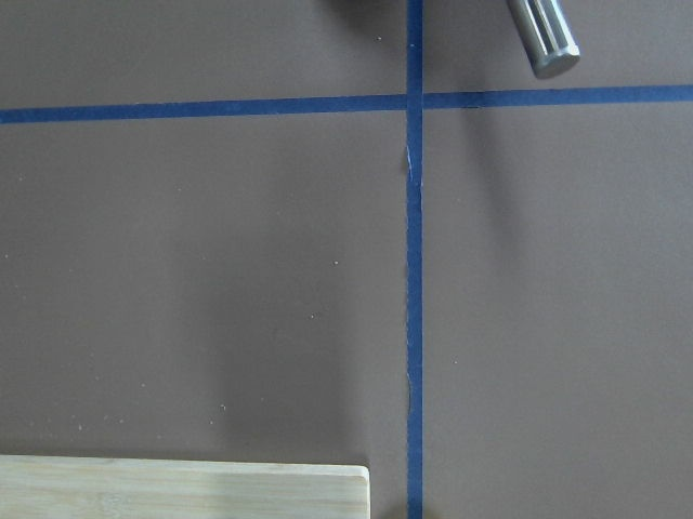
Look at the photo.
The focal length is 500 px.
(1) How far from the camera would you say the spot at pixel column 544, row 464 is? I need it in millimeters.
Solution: about 322 mm
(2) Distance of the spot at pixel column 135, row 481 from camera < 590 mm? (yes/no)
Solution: yes
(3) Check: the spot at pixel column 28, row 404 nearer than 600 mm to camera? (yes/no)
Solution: yes
